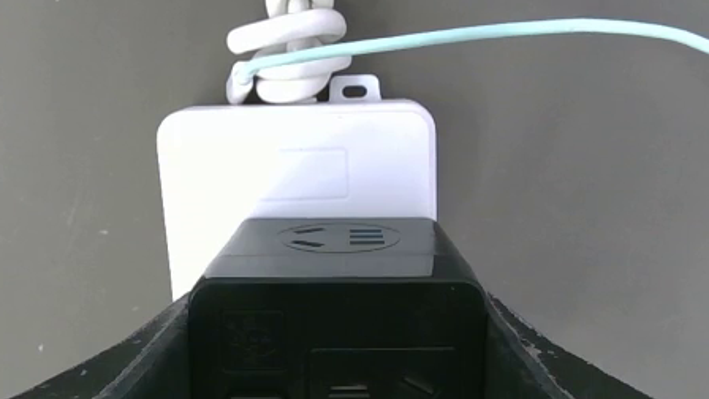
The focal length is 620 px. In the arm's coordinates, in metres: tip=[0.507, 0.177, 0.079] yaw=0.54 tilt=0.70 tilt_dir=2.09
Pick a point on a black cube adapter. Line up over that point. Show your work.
Black cube adapter: pixel (337, 333)
Going straight down, the gripper lands at: (342, 304)
Error right in the picture ≈ -0.002 m
Error up in the picture ≈ 0.003 m
Picture right, in the arm's axes = (cos(yaw), sin(yaw)) = (cos(0.54), sin(0.54)) = (0.858, 0.514)
Picture up, in the arm's axes = (-sin(yaw), cos(yaw)) = (-0.514, 0.858)
Move = error right × picture right + error up × picture up = -0.002 × (0.858, 0.514) + 0.003 × (-0.514, 0.858) = (-0.003, 0.002) m
New position = tip + move = (0.507, 0.177) + (-0.003, 0.002) = (0.504, 0.179) m
Distance to move = √((-0.003)² + 0.002²) = 0.004 m
Lined up before the move (within 0.02 m)? 0.004 < 0.02, so yes
